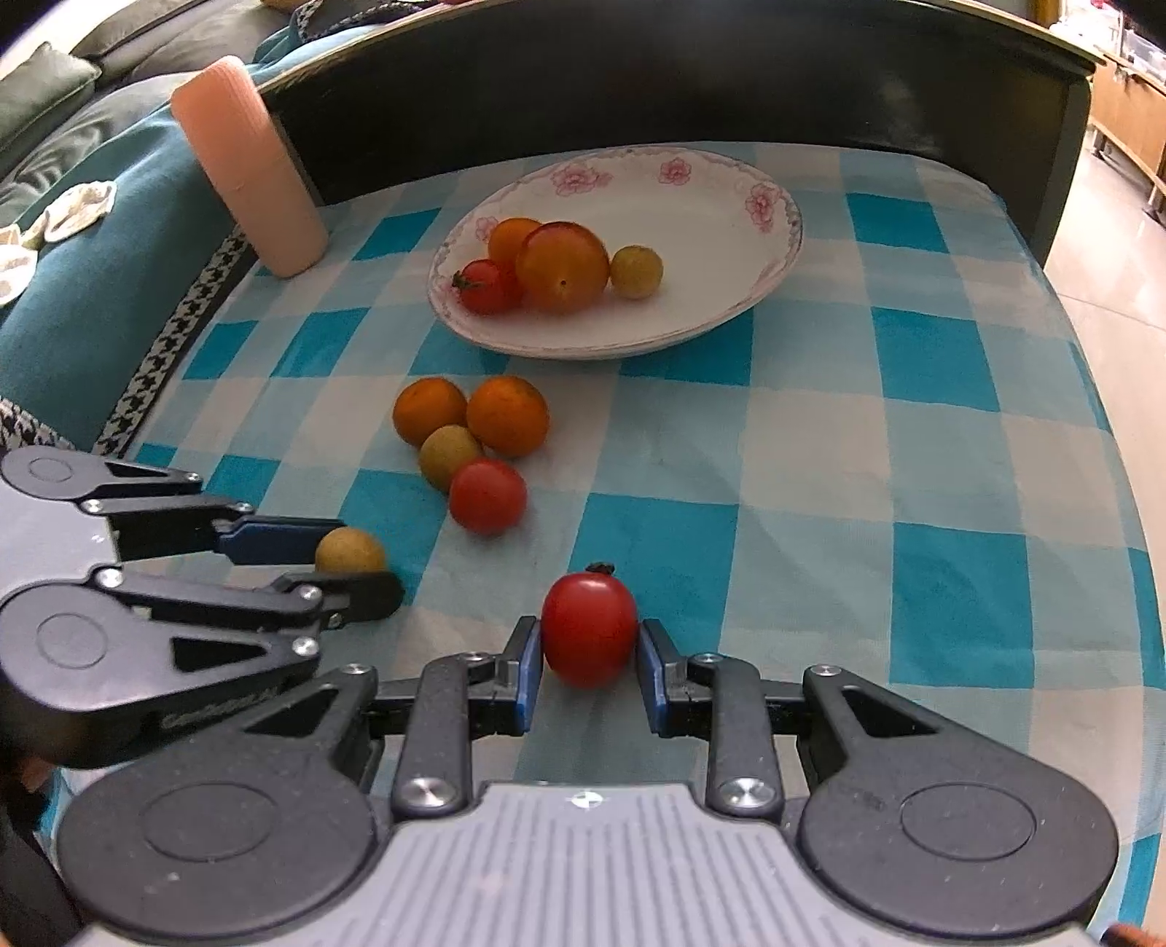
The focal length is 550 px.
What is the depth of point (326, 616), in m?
0.15
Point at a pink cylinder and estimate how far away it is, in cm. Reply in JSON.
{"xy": [248, 168], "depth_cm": 26.8}
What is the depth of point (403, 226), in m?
0.35
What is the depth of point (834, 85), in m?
0.24
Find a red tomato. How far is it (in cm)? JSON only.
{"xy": [589, 631], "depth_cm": 13.6}
